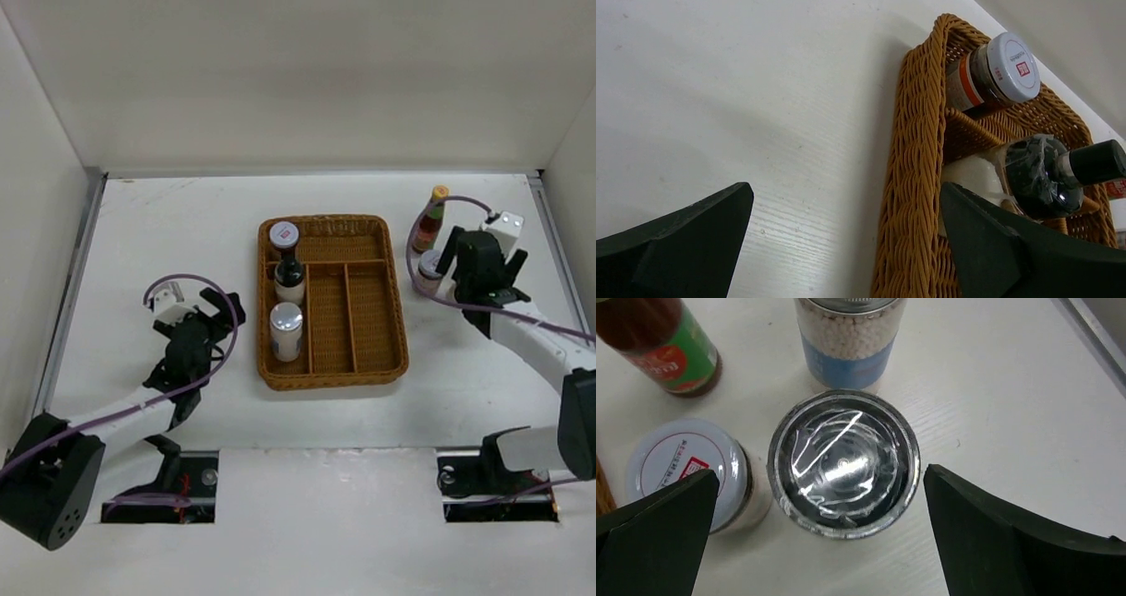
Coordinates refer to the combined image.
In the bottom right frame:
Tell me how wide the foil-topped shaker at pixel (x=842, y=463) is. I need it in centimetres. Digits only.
6.1
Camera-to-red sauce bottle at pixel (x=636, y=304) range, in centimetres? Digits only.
18.9
